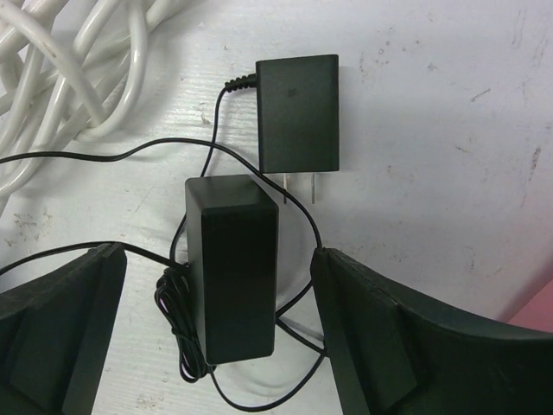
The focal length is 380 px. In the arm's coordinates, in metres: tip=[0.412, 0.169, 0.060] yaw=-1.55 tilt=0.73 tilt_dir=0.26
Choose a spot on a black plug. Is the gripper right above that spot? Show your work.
Black plug: at (232, 285)
Spot straight below the gripper: (216, 252)
Offset right in the image: about 0.007 m
Offset up in the image: about -0.013 m
Image right, in the arm's axes = (cos(yaw), sin(yaw)) = (cos(-1.55), sin(-1.55)) = (0.021, -1.000)
Image up, in the arm's axes = (-sin(yaw), cos(yaw)) = (1.000, 0.021)
Move = offset right * image right + offset up * image up = 0.007 * (0.021, -1.000) + (-0.013) * (1.000, 0.021) = (-0.013, -0.007) m
New position = tip + move = (0.412, 0.169) + (-0.013, -0.007) = (0.399, 0.162) m
Distance to move = sqrt((-0.013)^2 + (-0.007)^2) = 0.015 m
Lined up (within 0.02 m)? 0.015 < 0.02, so yes
